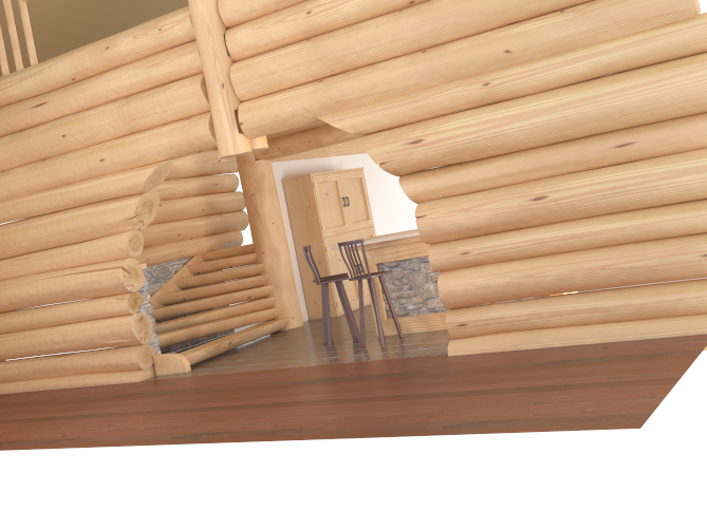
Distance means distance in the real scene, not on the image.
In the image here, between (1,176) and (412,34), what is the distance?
669cm

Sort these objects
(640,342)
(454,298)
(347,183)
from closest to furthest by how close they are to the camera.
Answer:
(640,342) → (454,298) → (347,183)

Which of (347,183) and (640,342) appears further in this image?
(347,183)

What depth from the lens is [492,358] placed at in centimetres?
933

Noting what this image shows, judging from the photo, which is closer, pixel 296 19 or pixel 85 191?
pixel 296 19

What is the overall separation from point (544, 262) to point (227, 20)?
465cm

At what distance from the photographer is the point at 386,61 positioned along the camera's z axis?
998cm

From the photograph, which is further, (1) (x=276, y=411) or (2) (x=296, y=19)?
(2) (x=296, y=19)

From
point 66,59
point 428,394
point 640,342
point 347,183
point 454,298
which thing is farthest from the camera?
point 347,183

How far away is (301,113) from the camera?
10.5 m

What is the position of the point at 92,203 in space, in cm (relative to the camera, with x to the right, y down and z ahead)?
(-354, -84, 1250)

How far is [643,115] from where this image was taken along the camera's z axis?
8711 mm

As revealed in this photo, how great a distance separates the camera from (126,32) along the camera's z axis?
11.7 metres

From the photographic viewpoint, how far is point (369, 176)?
1835 centimetres

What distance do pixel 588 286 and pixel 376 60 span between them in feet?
10.6

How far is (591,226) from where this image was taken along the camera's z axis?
9.09 metres

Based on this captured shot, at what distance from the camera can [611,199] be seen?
8928 millimetres

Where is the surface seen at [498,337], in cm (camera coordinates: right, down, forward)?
(146, 73, 969)

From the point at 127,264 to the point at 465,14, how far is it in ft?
18.4

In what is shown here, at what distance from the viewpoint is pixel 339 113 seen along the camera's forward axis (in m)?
10.3

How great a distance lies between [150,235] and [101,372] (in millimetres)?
2642

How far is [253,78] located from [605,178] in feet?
13.6

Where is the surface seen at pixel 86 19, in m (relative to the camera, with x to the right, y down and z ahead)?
(-4.41, -4.05, 15.06)
